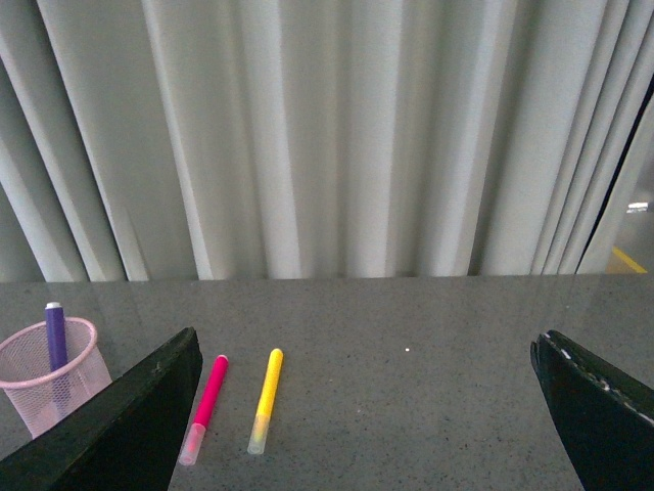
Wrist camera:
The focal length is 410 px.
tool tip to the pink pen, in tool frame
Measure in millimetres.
138 millimetres left, 289 millimetres down and 180 millimetres forward.
